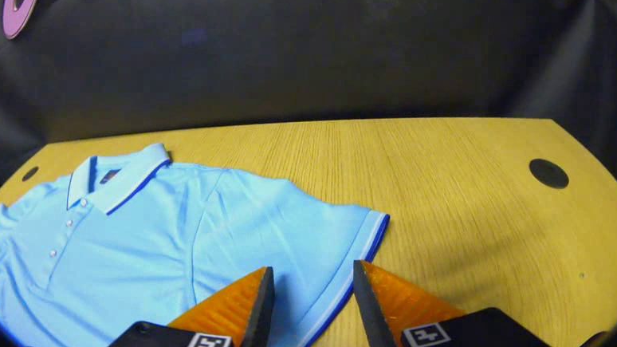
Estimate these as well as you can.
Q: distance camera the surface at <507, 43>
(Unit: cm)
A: 24.3
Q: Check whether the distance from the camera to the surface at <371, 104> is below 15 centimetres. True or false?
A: False
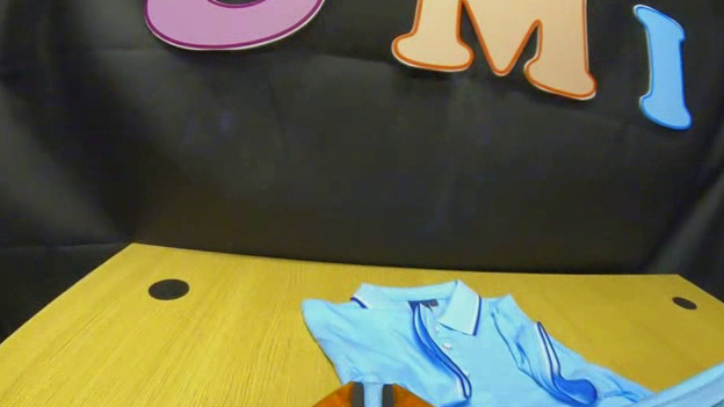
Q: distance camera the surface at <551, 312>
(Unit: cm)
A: 41.2
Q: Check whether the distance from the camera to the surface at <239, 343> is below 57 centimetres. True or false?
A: True
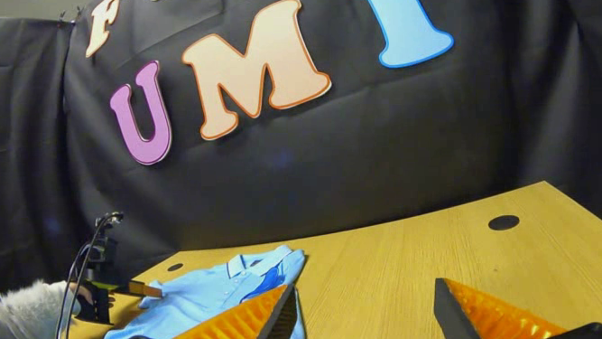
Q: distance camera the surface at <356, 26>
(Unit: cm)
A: 59.0
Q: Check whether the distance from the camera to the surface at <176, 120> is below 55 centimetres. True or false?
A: False
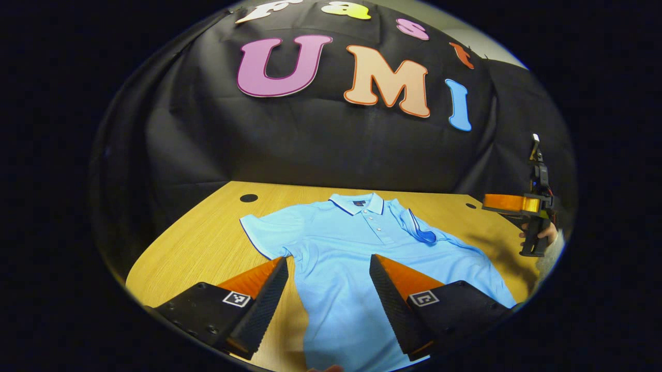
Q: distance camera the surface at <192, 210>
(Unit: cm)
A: 31.0
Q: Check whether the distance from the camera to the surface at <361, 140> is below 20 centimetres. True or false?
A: False
